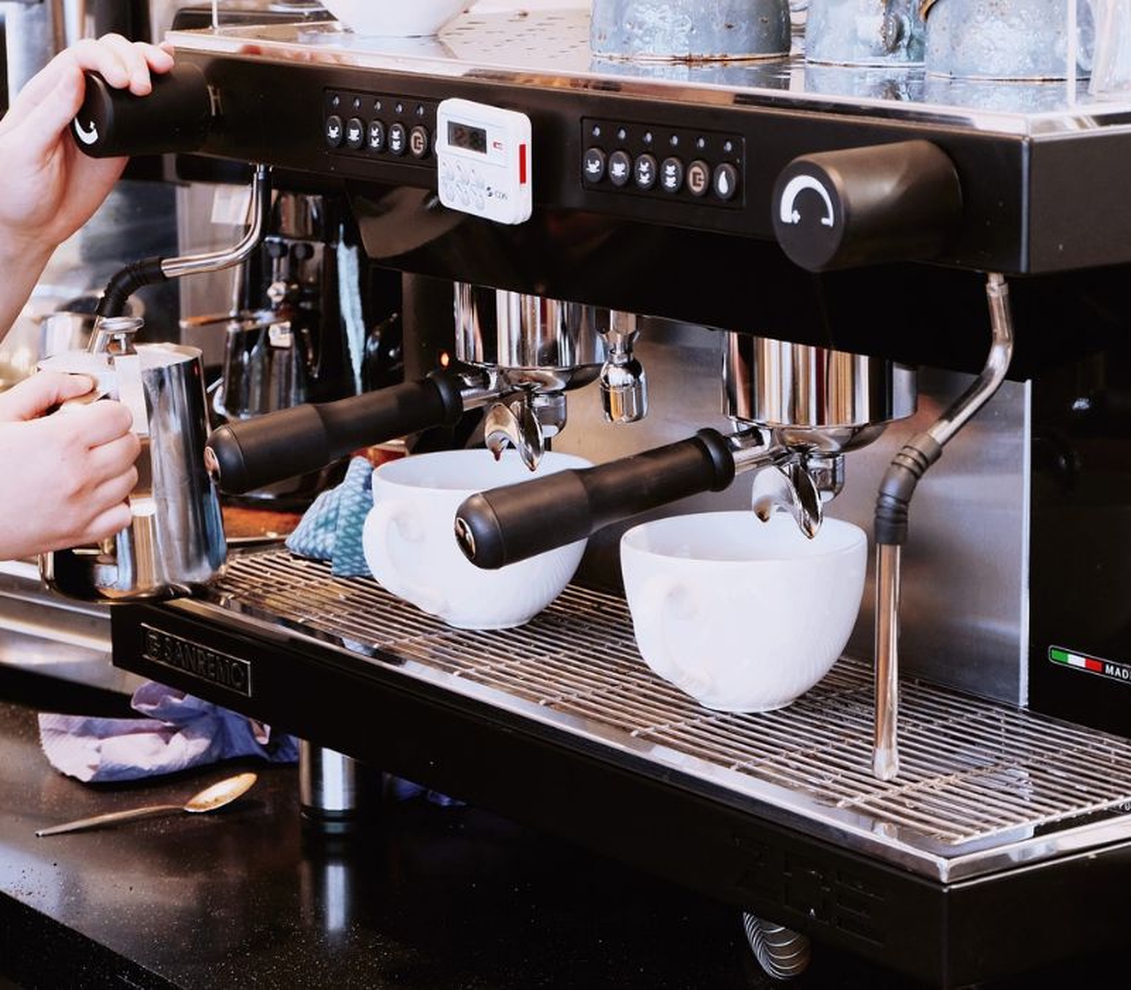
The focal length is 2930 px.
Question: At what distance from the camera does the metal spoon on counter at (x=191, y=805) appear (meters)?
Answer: 1.579m, roughly.

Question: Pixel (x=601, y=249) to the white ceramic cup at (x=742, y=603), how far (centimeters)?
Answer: ~17.3cm

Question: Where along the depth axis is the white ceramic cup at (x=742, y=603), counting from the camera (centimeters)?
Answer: 128.3cm, roughly.

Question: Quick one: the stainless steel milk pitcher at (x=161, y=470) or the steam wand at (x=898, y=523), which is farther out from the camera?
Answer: Probably the stainless steel milk pitcher.

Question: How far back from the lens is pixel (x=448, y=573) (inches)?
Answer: Depth: 56.5in.

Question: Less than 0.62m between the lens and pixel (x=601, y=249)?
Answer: nope

